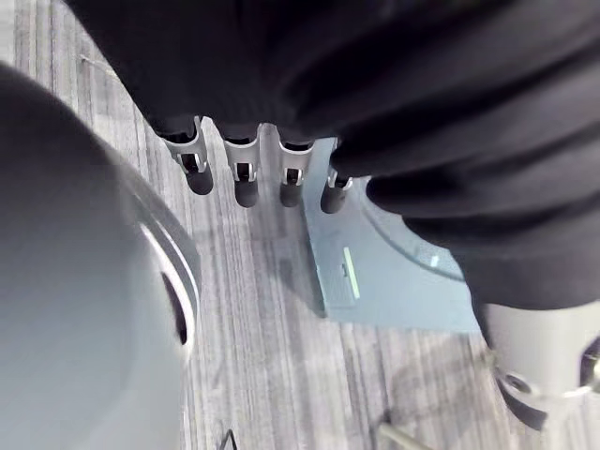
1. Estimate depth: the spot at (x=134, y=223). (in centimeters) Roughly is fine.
Its depth is about 11 cm.
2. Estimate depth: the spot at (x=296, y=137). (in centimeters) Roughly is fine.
Its depth is about 12 cm.
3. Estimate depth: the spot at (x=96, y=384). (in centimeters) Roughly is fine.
Its depth is about 9 cm.
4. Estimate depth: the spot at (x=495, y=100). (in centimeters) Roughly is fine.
Its depth is about 6 cm.
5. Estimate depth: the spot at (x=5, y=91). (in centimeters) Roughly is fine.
Its depth is about 9 cm.
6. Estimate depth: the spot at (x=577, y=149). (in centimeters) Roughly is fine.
Its depth is about 6 cm.
